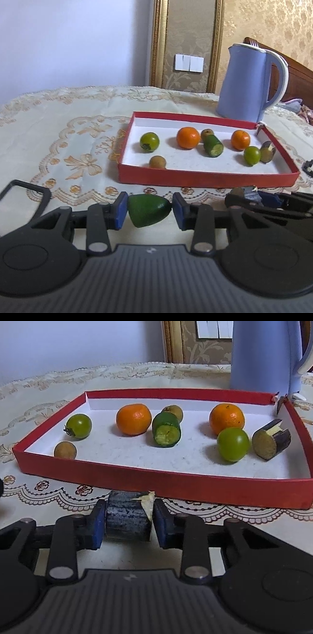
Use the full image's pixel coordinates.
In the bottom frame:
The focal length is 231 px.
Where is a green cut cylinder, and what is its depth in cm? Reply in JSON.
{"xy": [166, 431], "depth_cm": 25.6}
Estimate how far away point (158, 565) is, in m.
0.145
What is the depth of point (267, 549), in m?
0.060
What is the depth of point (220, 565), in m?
0.125
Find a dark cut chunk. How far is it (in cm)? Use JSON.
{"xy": [128, 517], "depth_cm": 12.3}
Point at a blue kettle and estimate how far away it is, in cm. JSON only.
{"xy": [271, 334], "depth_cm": 29.3}
